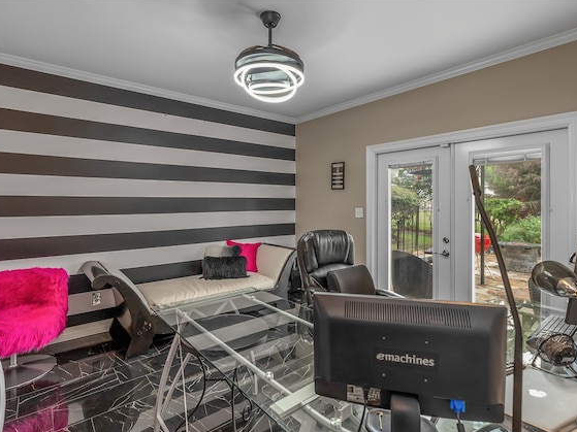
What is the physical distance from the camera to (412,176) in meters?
3.46

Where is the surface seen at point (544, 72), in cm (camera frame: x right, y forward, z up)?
(202, 254, 113)

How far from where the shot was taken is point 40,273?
2650 mm

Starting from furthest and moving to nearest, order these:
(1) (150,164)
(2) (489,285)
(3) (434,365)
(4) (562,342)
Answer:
1. (1) (150,164)
2. (2) (489,285)
3. (4) (562,342)
4. (3) (434,365)

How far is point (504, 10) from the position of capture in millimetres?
2123

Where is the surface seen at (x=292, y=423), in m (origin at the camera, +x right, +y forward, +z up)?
(0.01, 0.99, -0.65)

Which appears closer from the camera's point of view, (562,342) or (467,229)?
(562,342)

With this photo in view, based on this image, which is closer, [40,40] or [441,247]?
[40,40]

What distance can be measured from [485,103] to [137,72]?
10.6 feet

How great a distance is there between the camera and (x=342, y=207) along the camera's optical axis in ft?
13.6

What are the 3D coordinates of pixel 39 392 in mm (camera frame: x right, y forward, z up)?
(-1815, 2303, -1288)

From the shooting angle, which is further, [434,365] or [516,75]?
[516,75]

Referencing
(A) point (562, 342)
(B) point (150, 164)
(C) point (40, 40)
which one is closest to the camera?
(A) point (562, 342)

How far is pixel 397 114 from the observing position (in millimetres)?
3493

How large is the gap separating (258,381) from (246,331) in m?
0.56

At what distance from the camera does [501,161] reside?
2819 mm

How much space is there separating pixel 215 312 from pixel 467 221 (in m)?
2.42

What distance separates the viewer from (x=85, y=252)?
310 cm

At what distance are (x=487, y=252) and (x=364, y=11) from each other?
229 centimetres

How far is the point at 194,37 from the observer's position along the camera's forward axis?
245cm

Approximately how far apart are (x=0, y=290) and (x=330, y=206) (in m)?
3.45

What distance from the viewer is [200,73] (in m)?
3.12

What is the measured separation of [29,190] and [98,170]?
0.59 m
